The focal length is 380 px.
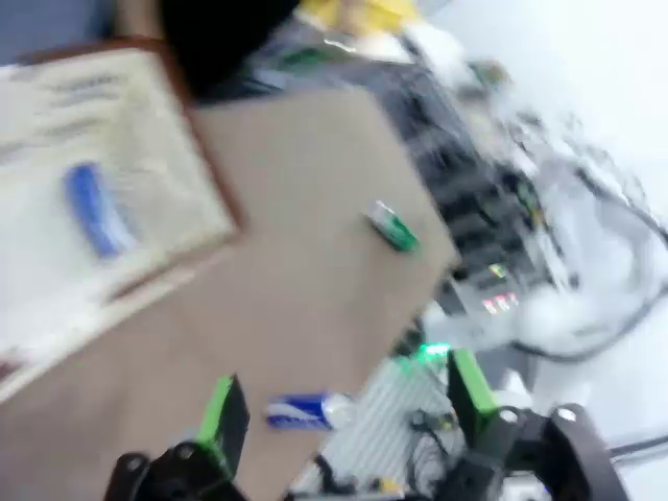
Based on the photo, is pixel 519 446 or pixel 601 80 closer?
pixel 519 446

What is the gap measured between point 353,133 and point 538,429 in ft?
2.96

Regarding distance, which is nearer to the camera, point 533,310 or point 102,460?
point 102,460

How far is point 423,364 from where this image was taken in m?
1.05

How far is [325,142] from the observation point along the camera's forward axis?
0.83m

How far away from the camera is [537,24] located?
2928mm

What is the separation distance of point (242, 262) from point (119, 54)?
1.175 ft

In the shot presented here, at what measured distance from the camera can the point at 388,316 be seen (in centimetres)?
79.6

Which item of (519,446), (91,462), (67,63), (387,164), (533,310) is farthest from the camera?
(387,164)

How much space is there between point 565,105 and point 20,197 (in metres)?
4.29

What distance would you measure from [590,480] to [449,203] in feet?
10.40

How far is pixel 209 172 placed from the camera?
34.1 centimetres

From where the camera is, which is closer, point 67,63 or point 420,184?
point 67,63

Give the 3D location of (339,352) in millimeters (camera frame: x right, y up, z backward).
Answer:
(9, -172, -667)

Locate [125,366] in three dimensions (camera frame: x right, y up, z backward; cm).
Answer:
(-25.7, -13.6, -40.3)

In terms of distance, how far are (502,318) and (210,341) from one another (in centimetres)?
75.3

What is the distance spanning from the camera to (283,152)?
0.72 m

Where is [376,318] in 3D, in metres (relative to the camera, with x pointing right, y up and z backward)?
(0.085, -0.128, -0.767)

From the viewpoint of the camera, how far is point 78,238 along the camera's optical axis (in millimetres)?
405

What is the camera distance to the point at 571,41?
281.4cm

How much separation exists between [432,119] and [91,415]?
4202mm

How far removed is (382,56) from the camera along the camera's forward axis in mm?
1247

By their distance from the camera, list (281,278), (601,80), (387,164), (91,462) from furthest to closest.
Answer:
(601,80), (387,164), (281,278), (91,462)
